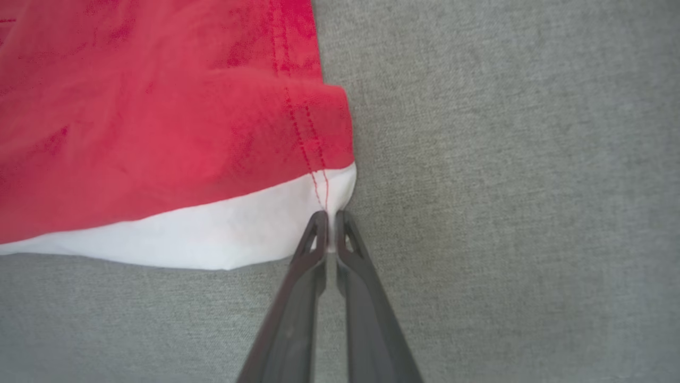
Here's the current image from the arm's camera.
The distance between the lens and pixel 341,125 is 10.0 cm.
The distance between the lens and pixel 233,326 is 11.2 cm.
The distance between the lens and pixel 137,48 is 11.4 cm.
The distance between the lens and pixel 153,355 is 12.5 cm.
